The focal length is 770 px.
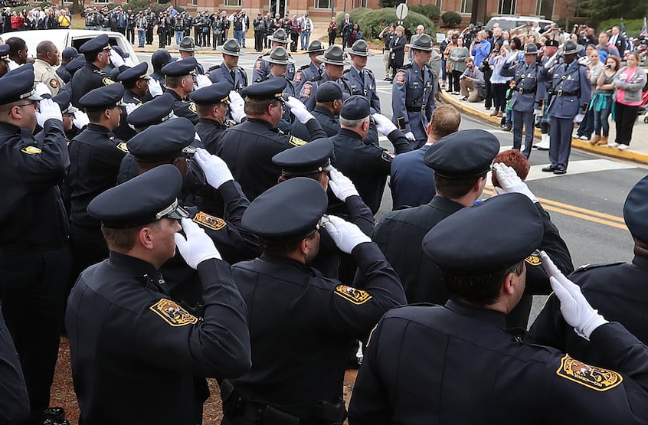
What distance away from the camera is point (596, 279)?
3.10 metres

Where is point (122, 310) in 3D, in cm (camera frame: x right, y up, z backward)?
(-72, -35, -276)

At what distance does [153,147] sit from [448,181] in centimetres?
161

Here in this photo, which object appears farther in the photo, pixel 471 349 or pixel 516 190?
pixel 516 190

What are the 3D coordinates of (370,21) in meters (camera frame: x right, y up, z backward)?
(2.69, 11.13, -45.50)

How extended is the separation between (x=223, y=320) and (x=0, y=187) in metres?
2.76

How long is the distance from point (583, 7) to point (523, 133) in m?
47.5

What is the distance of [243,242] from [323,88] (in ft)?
10.3

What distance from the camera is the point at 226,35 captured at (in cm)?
4239

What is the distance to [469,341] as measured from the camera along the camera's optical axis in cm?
245

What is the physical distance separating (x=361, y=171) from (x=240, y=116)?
189 centimetres

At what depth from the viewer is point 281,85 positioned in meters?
5.95

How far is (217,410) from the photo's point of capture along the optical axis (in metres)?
5.27

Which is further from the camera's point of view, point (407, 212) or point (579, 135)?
point (579, 135)

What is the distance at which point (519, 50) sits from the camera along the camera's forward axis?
20235 millimetres

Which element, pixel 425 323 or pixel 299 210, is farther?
pixel 299 210

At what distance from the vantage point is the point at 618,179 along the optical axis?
43.3 ft

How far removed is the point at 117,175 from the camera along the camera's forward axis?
5716mm

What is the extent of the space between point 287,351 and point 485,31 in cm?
2781

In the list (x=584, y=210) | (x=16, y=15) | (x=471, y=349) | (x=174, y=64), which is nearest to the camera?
(x=471, y=349)

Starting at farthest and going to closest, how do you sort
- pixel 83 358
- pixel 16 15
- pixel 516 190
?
pixel 16 15, pixel 516 190, pixel 83 358

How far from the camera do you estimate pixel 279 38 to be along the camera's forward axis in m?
12.9

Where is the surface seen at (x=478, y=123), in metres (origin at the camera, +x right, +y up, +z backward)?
(3.88, 2.23, -19.60)
